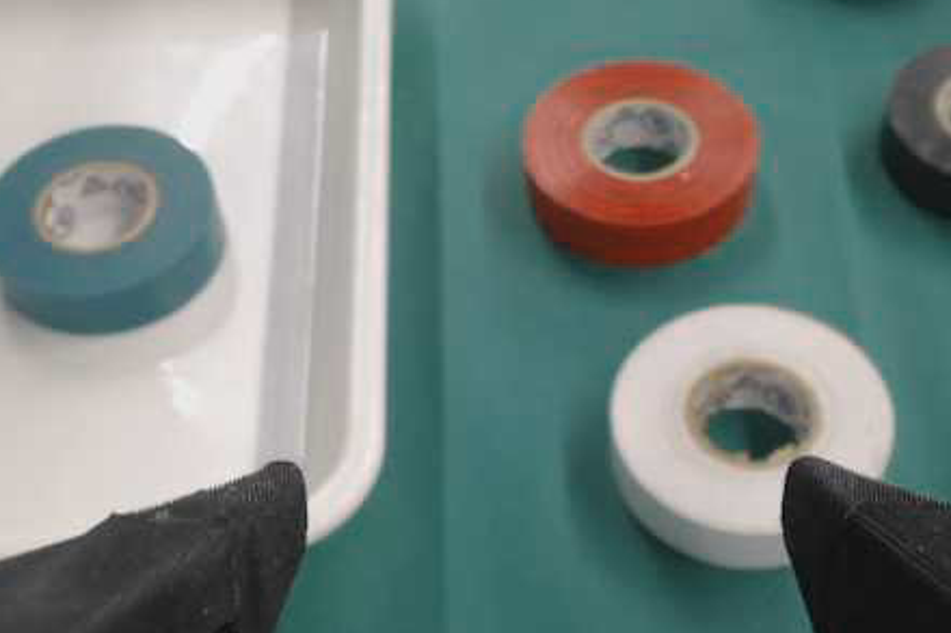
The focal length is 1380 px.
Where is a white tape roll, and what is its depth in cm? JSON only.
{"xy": [705, 497], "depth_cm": 35.6}
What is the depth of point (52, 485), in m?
0.39
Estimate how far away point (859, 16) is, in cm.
48.8
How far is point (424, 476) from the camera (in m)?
0.39
